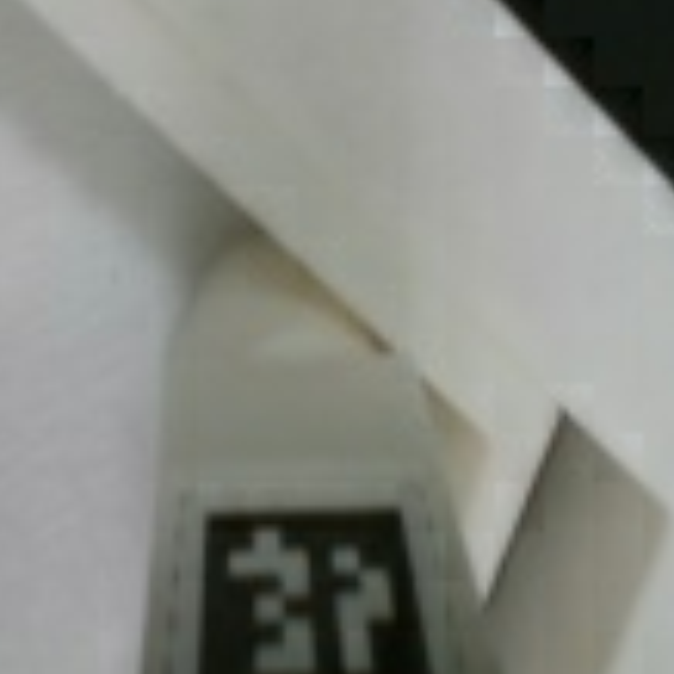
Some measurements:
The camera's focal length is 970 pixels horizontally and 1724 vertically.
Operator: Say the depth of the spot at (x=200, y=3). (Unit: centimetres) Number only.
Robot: 11.5
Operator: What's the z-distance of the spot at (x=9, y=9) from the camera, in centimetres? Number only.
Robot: 13.7
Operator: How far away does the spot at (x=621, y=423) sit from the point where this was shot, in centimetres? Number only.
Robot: 13.7
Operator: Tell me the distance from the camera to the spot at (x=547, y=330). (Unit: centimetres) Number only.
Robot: 13.2
